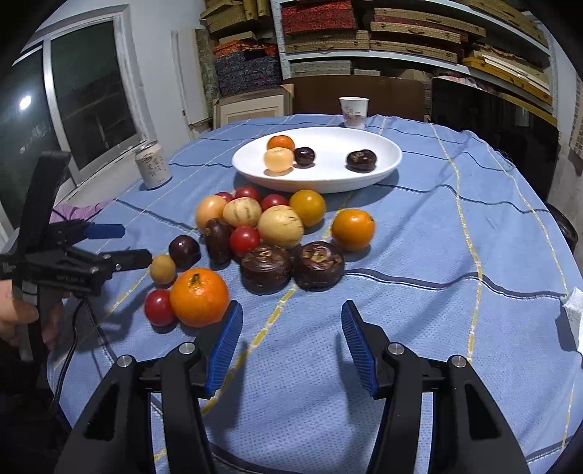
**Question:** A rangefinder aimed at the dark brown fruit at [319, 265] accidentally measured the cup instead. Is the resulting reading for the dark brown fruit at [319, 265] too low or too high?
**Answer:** too high

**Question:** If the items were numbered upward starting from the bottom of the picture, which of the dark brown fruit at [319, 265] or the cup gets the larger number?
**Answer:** the cup

